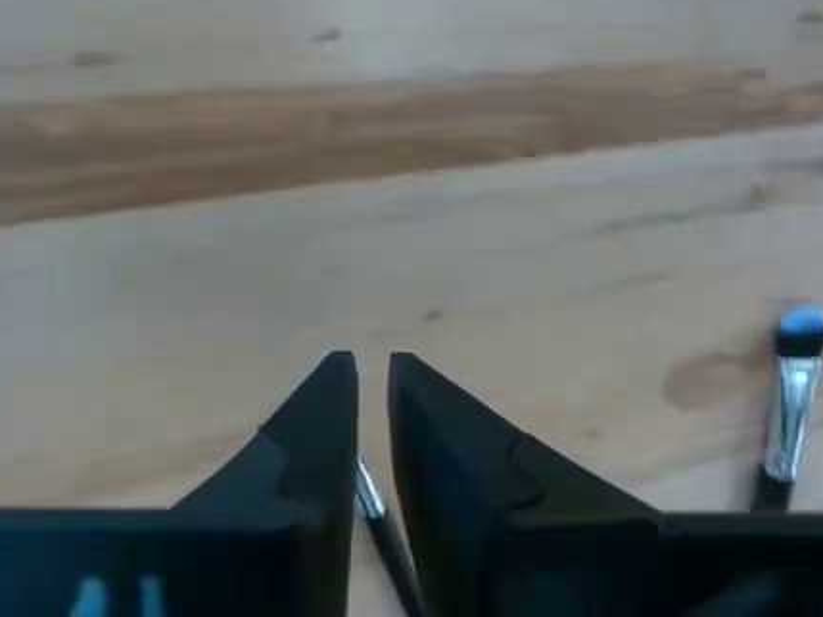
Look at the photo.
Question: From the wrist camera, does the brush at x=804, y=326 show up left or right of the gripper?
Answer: right

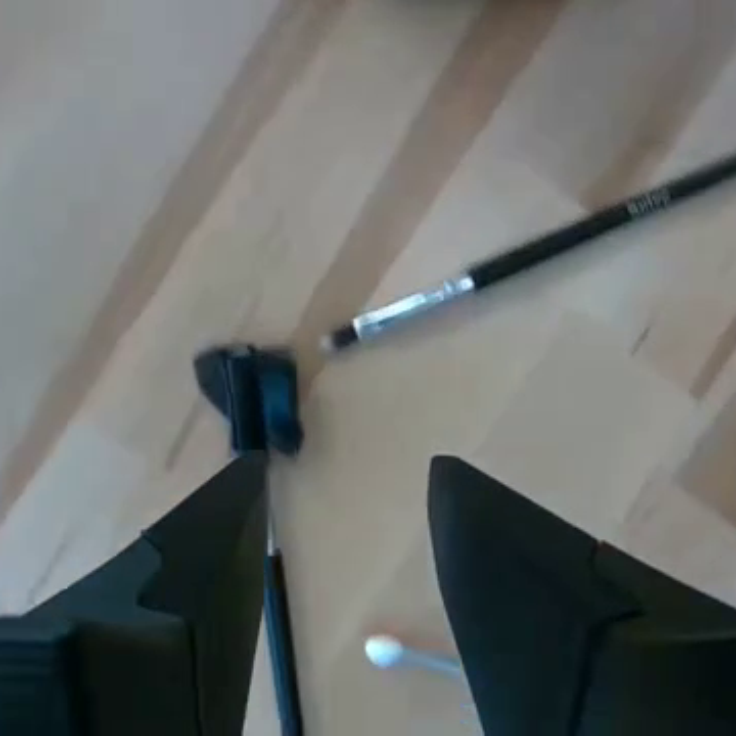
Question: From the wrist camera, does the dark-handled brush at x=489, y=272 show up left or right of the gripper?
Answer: right

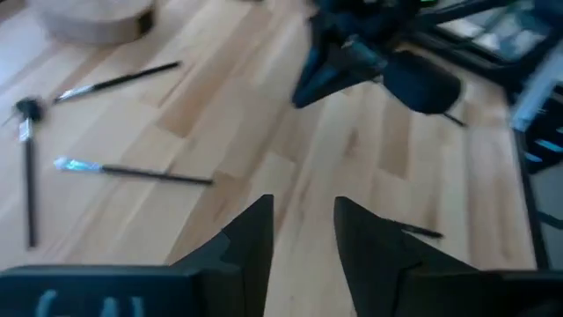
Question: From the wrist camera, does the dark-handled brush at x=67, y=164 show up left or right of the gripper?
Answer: left

